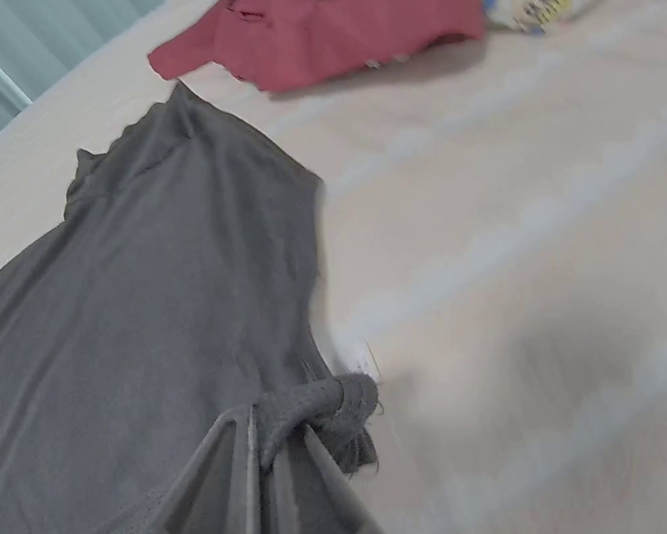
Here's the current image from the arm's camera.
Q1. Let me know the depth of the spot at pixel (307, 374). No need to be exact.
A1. Its depth is about 14 cm.

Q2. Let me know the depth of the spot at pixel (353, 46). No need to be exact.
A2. Its depth is about 19 cm.

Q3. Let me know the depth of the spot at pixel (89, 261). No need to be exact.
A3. Its depth is about 21 cm.

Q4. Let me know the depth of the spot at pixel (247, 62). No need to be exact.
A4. Its depth is about 23 cm.

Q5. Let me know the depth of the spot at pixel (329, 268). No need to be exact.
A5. Its depth is about 16 cm.

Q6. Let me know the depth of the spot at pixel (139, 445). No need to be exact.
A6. Its depth is about 14 cm.

